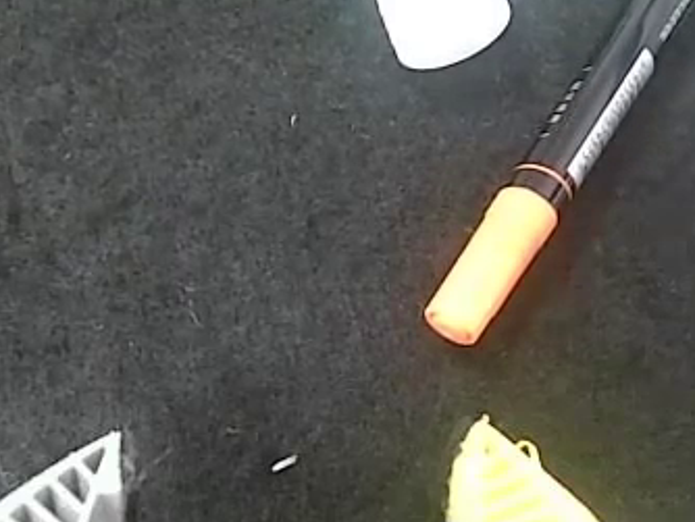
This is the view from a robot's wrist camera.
<question>Roughly how far is the point at (53, 196) from the point at (487, 227) in the actual scene?
Options: 78 millimeters | 127 millimeters</question>
<answer>78 millimeters</answer>
<question>What's the range from the camera to the point at (53, 196)?
Options: 170 millimeters | 78 millimeters | 53 millimeters | 115 millimeters</question>
<answer>170 millimeters</answer>
<question>What distance is the point at (184, 242) from the camera at?
Options: 170 millimeters | 84 millimeters</question>
<answer>170 millimeters</answer>
<question>So how far is the point at (336, 419) from the point at (261, 481), in mm?</question>
<answer>17 millimeters</answer>
<question>please estimate depth for the point at (36, 25)
Options: 22 millimeters | 181 millimeters | 44 millimeters | 89 millimeters</question>
<answer>181 millimeters</answer>
